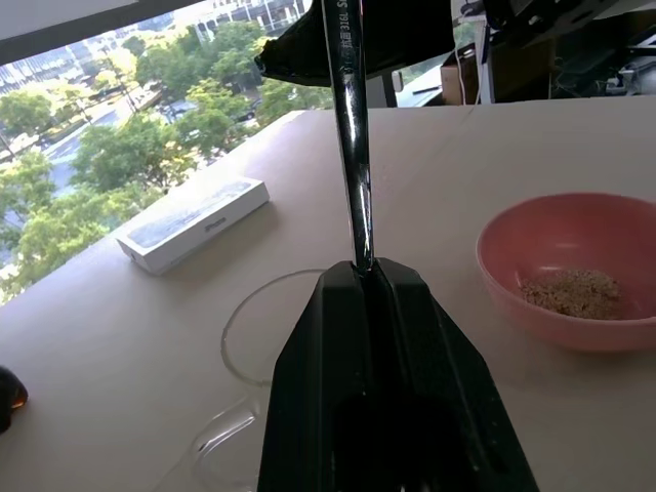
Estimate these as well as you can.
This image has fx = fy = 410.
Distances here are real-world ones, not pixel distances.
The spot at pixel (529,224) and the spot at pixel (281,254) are 22.8 cm apart.
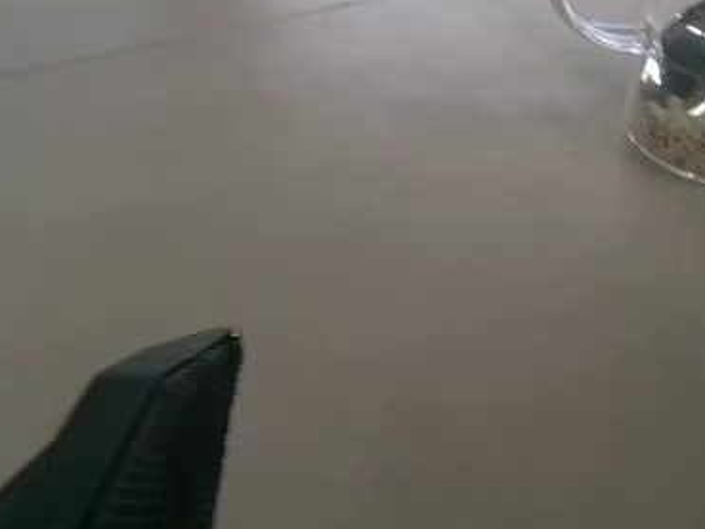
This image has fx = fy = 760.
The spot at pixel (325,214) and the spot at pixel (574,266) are 6.1 cm apart.
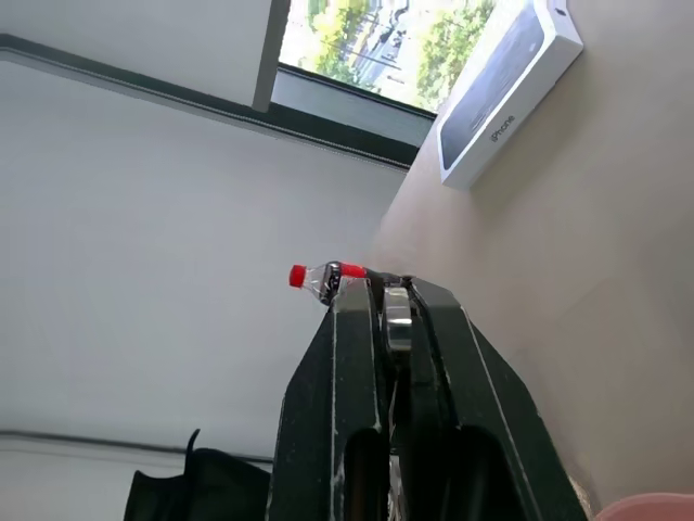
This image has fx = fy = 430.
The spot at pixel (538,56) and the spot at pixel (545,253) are 15.7 cm apart.
